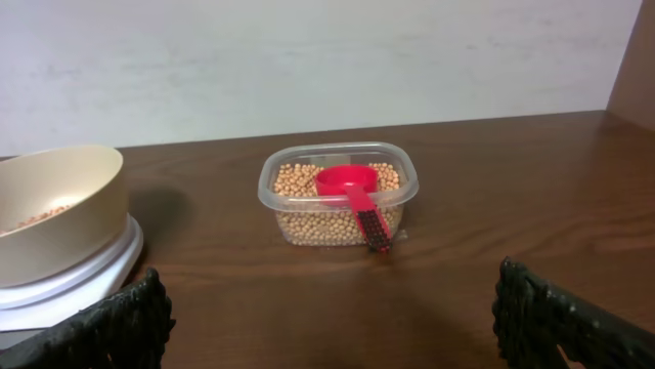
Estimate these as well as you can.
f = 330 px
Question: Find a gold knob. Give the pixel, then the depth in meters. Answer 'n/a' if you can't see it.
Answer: n/a

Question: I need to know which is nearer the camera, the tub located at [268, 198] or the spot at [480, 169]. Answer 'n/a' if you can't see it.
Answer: the tub located at [268, 198]

